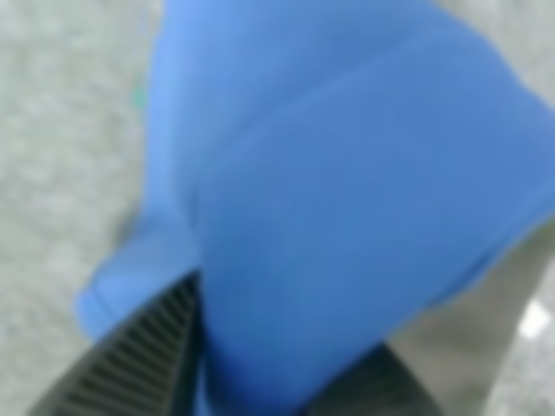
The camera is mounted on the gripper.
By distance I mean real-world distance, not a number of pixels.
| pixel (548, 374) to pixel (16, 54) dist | 30.6 cm. |
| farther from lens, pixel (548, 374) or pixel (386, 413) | Pixel (548, 374). |
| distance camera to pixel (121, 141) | 24.1 cm. |
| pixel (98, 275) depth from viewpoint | 23.5 cm. |
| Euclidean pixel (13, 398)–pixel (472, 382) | 21.6 cm. |
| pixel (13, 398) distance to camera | 24.5 cm. |
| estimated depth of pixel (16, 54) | 23.6 cm. |
